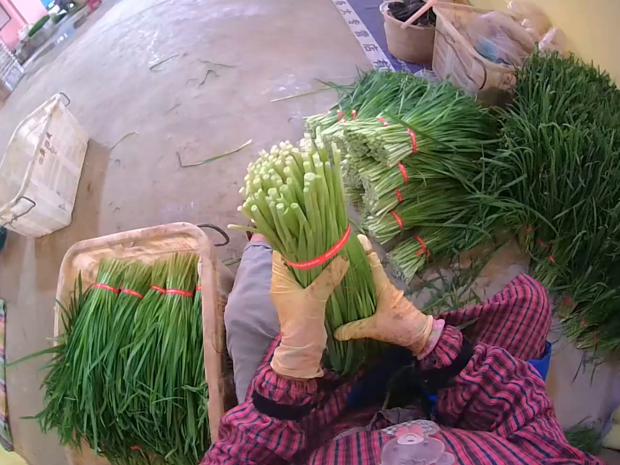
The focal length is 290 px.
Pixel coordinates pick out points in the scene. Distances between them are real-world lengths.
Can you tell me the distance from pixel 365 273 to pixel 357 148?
1.472 feet

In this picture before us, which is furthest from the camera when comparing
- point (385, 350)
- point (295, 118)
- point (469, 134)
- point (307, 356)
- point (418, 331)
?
point (295, 118)

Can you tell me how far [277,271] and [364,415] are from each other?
0.874 feet

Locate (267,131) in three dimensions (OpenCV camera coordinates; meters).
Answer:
(-0.159, -0.396, 1.065)

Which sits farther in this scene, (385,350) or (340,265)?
(385,350)

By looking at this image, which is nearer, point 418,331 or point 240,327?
point 418,331

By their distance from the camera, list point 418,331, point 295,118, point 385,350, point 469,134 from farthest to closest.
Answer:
point 295,118
point 469,134
point 385,350
point 418,331

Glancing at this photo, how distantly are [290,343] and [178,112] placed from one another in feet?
4.073

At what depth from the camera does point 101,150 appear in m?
1.166

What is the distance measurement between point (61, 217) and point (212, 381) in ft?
3.902

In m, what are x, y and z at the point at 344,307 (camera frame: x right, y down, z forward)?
(0.043, 0.090, 0.338)

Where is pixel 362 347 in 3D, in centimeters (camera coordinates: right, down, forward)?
(8.3, 17.6, 41.1)

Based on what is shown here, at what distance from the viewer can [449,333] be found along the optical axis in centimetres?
32.7

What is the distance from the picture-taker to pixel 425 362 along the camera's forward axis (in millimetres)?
331

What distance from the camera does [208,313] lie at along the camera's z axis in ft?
1.578

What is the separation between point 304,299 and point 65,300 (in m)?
0.682

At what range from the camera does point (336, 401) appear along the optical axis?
1.297ft

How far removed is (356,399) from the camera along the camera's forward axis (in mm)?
396

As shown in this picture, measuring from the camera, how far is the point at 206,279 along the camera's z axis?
501 mm

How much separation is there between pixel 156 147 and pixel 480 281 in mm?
1358

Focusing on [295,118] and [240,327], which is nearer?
[240,327]

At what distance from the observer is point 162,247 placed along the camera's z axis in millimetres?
608

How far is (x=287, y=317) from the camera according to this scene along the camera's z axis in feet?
1.023
